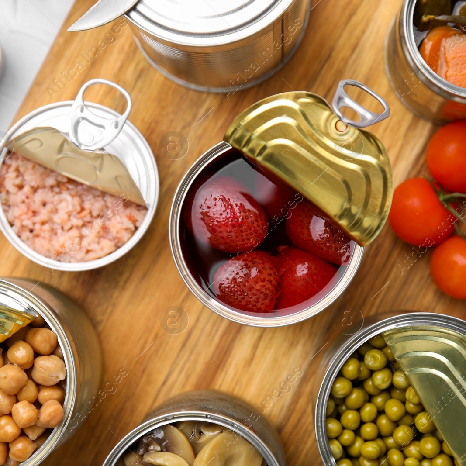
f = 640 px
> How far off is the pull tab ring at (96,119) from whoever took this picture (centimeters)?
27.9cm
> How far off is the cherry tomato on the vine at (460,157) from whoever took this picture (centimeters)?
26.7cm
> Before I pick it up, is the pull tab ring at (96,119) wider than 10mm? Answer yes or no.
yes
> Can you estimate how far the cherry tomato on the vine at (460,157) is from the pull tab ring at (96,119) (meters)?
0.157m
